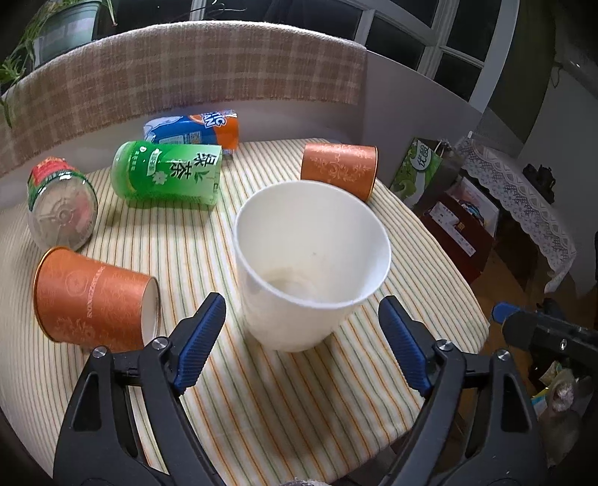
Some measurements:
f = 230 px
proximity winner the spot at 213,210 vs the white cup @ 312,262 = the white cup @ 312,262
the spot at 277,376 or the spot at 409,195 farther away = the spot at 409,195
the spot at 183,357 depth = 6 cm
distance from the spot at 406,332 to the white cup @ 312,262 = 9 cm
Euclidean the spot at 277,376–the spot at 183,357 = 10 cm
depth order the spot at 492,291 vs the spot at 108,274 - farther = the spot at 492,291
